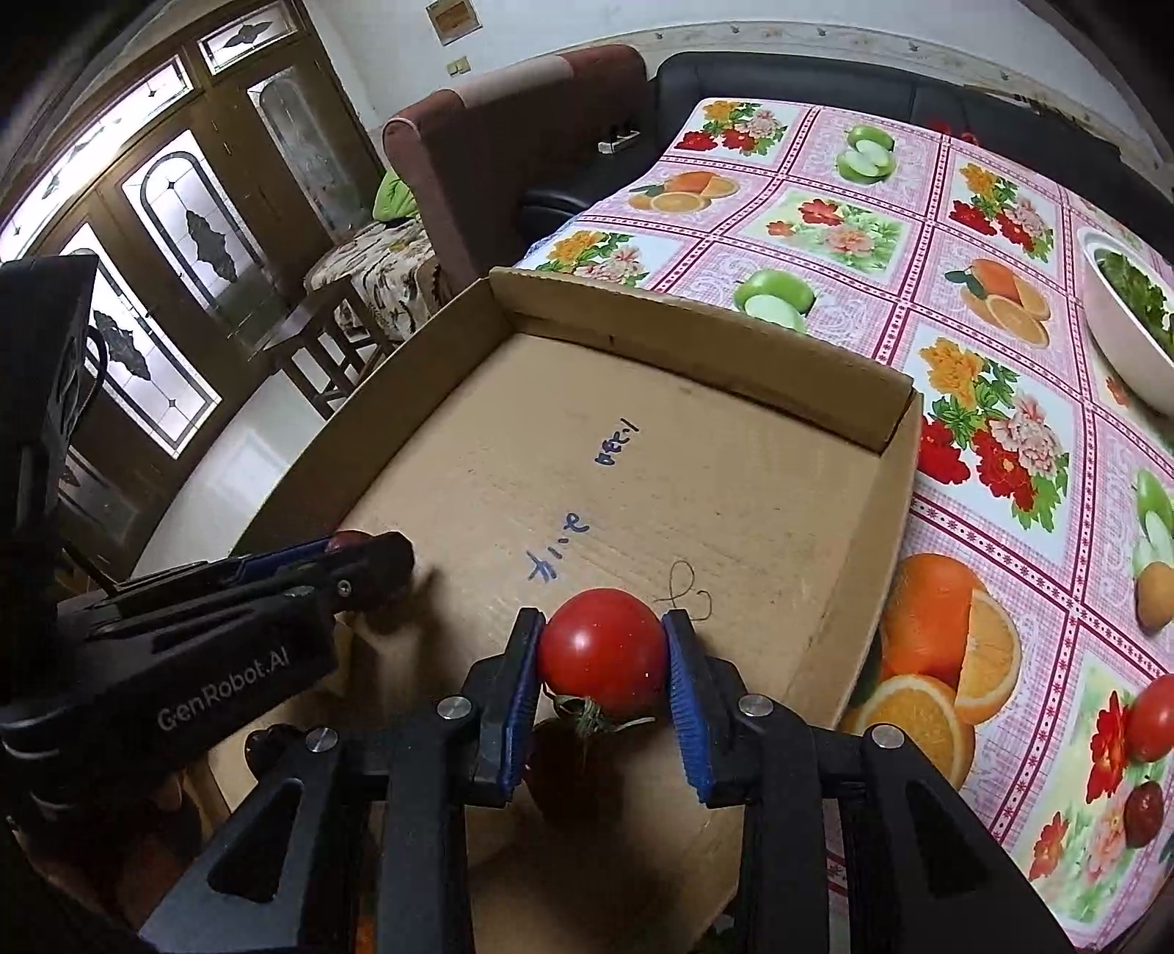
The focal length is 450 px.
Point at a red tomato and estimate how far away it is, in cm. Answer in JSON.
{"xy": [601, 647], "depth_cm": 9.6}
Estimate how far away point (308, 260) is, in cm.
213.0
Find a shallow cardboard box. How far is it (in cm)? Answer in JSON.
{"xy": [752, 501], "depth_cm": 14.8}
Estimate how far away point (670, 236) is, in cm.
25.2
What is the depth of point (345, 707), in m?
0.14
